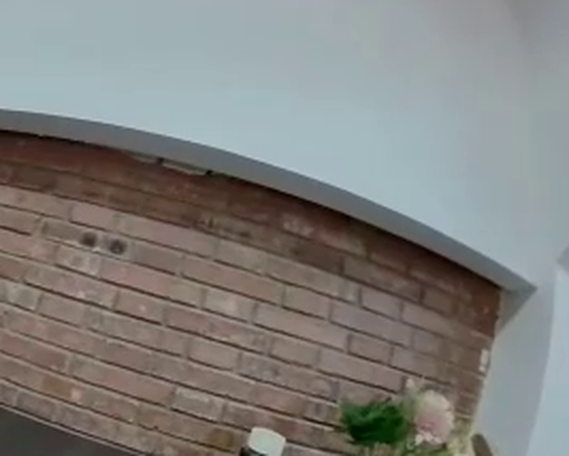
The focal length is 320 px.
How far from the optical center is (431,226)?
0.751 m

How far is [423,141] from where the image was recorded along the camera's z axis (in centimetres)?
81.6

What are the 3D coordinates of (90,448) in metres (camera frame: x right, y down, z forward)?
(-0.366, 0.433, 0.455)

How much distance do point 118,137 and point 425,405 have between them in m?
0.810

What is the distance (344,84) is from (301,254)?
413 millimetres

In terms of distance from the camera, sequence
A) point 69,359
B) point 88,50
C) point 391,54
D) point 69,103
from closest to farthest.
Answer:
point 69,359, point 69,103, point 88,50, point 391,54

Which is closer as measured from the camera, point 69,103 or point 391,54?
point 69,103

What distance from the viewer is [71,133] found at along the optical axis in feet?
2.075

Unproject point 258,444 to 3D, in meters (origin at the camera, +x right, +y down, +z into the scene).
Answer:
(-0.024, 0.381, 0.497)

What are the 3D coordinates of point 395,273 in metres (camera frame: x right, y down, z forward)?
(0.282, 0.106, 0.843)

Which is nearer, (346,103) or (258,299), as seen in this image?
(258,299)

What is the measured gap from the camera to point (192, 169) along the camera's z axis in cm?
76.3

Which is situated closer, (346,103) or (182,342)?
(182,342)

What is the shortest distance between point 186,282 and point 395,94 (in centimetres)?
68.0

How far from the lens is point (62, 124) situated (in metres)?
0.604

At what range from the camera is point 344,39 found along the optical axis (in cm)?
85.3

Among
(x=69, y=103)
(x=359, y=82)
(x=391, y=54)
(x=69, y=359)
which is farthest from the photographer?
(x=391, y=54)

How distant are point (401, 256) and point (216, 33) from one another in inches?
27.52

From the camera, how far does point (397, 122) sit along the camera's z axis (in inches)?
31.83

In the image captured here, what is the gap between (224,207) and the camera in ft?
2.482

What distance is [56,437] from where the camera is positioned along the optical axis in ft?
1.416

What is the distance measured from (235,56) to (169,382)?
74.7cm

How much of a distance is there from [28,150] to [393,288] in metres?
0.981
